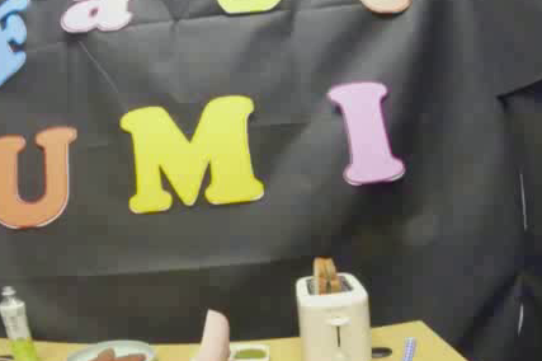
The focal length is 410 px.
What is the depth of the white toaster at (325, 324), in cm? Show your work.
Actual size ~ 12.2 cm
Endpoints: (300, 327), (368, 319)
Size in pixels = sqrt((368 - 300)**2 + (327 - 319)**2) = 68 px
Depth = focal length * actual size / size in pixels = 410 * 12.2 / 68 = 73.6 cm
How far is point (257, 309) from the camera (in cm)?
102.4
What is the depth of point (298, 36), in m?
1.02
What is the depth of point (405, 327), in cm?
86.2
